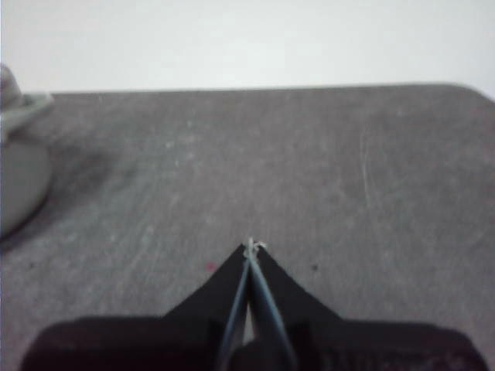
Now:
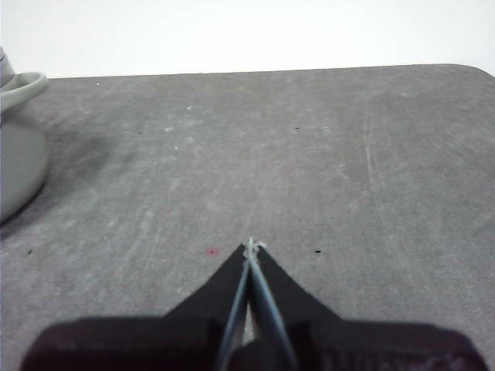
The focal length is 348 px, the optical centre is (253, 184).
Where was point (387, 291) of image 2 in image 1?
[382, 307]
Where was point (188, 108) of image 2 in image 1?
[188, 124]
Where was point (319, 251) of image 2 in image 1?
[316, 268]
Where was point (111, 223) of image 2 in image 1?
[112, 238]
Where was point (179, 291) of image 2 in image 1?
hidden
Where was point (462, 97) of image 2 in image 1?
[456, 115]
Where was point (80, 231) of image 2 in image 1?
[82, 245]
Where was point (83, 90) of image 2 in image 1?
[86, 106]
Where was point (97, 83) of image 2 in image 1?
[99, 98]
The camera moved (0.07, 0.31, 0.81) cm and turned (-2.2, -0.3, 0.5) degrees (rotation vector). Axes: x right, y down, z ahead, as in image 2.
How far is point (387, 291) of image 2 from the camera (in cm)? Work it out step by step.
In image 1: (382, 307)
Lens distortion: small
Corrected for the turn = (382, 307) rotated by (2.2, 0.3, -0.5) degrees = (383, 291)
Parallax in x = 383 - 387 = -4 px, too small to triangulate
Estimated depth ≈ 25.4 cm
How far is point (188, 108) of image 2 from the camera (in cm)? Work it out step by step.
In image 1: (188, 124)
Lens distortion: small
Corrected for the turn = (188, 124) rotated by (2.2, 0.3, -0.5) degrees = (189, 111)
Parallax in y = 111 - 108 = 3 px, too small to triangulate
Estimated depth ≈ 56.6 cm
